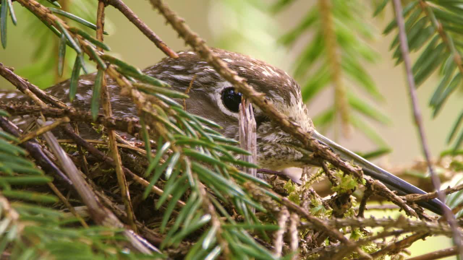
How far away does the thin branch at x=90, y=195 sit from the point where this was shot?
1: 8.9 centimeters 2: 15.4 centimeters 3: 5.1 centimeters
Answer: 2
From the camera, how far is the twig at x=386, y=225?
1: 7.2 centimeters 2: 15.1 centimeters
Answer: 2
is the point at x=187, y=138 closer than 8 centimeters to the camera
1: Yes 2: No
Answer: 2
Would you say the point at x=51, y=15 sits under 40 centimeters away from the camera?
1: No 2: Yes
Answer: 2
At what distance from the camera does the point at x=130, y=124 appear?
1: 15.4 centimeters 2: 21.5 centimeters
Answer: 1
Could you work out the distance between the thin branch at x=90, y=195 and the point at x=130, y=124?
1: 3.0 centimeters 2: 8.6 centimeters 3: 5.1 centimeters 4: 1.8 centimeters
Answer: 4
